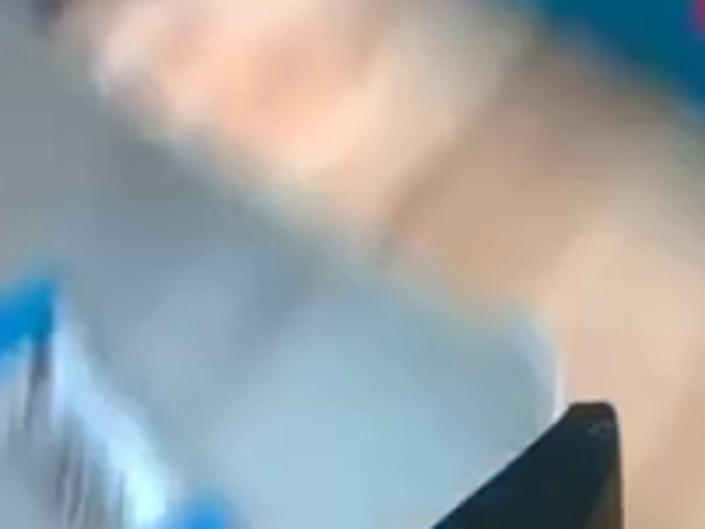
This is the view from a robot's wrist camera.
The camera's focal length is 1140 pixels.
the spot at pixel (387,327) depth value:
32.8 cm
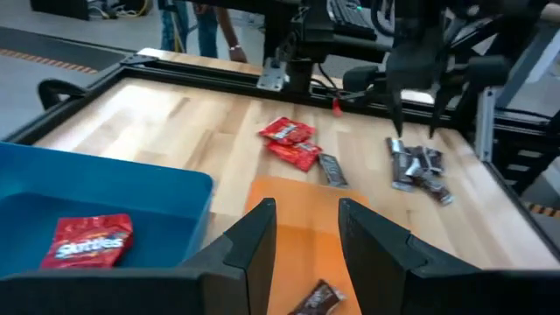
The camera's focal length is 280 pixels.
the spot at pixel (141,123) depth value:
47.4 cm
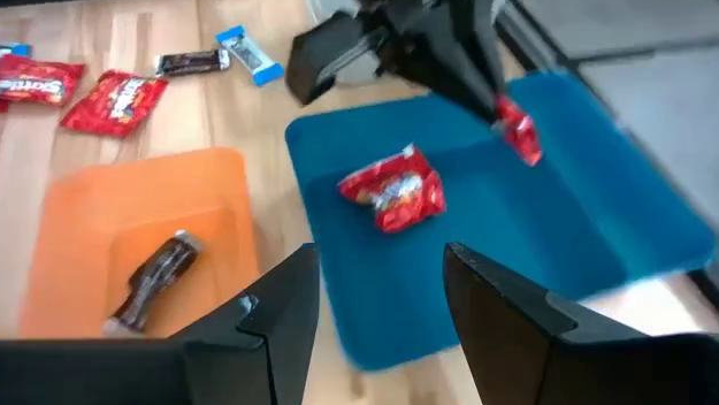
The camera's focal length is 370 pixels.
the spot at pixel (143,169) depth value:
26.3 cm
